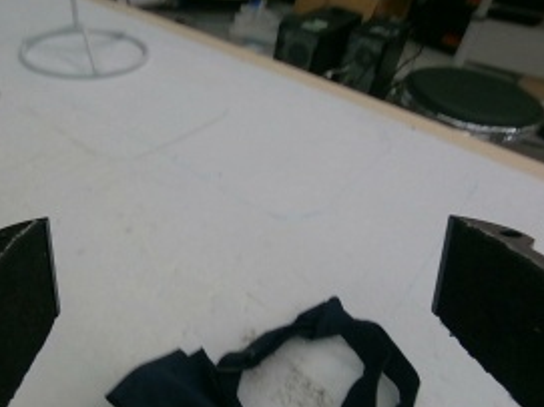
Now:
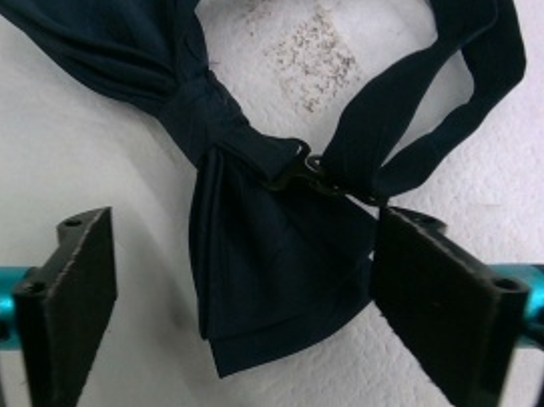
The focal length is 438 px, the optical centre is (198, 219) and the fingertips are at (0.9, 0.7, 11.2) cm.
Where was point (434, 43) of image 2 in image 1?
[364, 371]
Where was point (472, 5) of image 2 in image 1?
[375, 345]
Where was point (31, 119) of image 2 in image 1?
out of view
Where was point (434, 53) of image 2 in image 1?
[370, 377]
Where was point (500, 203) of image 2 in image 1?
out of view
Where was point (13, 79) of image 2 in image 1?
out of view
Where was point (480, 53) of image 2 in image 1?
[393, 372]
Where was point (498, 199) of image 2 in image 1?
out of view
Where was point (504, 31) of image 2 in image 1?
[398, 358]
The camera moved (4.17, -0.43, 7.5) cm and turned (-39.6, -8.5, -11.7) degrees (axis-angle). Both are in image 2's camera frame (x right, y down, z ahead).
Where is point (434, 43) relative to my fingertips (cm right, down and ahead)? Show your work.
Match in image 1: (364, 371)
Lens distortion: too large to triangulate
Depth ~ 12.5 cm
Right of the camera = (x - centre x) * depth / focal length = (434 - 198) * 12.5 / 438 = 6.7 cm
Down from the camera = (y - centre y) * depth / focal length = (43 - 219) * 12.5 / 438 = -5.0 cm
Offset = (right, down, depth) - fingertips = (6.7, -5.0, 12.5) - (0.9, 0.7, 11.2) = (5.8, -5.7, 1.3) cm
Between the fingers? no
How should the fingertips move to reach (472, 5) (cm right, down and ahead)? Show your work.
Match in image 1: (375, 345)
Lens distortion: too large to triangulate
Depth ~ 10.7 cm
Right of the camera = (x - centre x) * depth / focal length = (472 - 198) * 10.7 / 438 = 6.7 cm
Down from the camera = (y - centre y) * depth / focal length = (5 - 219) * 10.7 / 438 = -5.2 cm
Offset = (right, down, depth) - fingertips = (6.7, -5.2, 10.7) - (0.9, 0.7, 11.2) = (5.8, -5.9, -0.5) cm
Between the fingers? no
